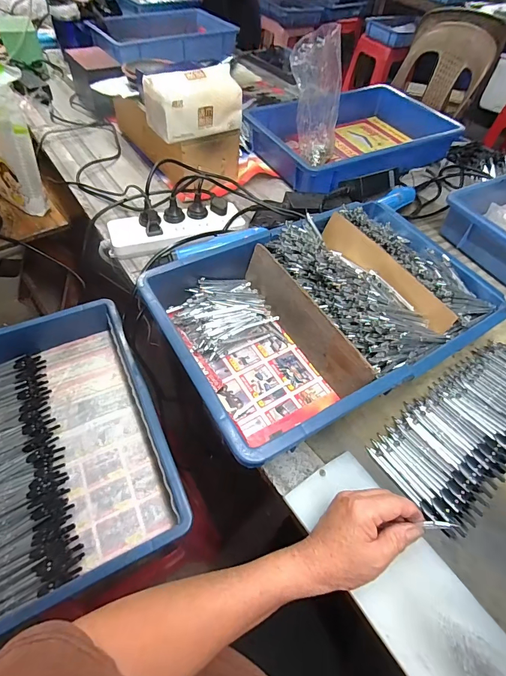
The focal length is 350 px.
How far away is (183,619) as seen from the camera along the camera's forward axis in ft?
0.904

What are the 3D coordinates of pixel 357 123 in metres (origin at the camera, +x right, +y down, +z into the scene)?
(0.266, -0.547, 0.901)

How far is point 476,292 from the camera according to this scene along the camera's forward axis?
0.498 m

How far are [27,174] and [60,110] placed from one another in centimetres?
27.0

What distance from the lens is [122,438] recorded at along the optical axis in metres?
0.565

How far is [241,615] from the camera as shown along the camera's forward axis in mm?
285

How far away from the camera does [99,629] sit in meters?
0.269

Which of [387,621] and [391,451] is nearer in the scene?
[387,621]

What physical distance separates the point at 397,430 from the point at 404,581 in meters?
0.157

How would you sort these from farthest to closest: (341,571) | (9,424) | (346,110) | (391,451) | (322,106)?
(346,110) > (322,106) > (9,424) > (391,451) > (341,571)

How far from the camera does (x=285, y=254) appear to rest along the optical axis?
1.678ft

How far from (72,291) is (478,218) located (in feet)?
3.317

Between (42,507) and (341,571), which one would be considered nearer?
(341,571)

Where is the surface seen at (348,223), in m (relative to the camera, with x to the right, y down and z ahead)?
(0.144, -0.174, 0.533)

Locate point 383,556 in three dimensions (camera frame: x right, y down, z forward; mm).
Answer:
(110, 183, 295)

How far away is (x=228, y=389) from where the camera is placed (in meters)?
0.447

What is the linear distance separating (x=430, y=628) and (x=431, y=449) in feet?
0.558

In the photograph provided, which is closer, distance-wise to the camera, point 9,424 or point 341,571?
point 341,571

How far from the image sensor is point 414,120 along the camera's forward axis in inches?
35.57

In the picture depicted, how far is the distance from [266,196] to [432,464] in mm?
579

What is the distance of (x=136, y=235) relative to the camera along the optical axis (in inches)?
22.70

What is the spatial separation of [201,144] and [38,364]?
0.498 metres

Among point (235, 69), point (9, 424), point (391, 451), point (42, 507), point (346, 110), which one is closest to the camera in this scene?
point (391, 451)
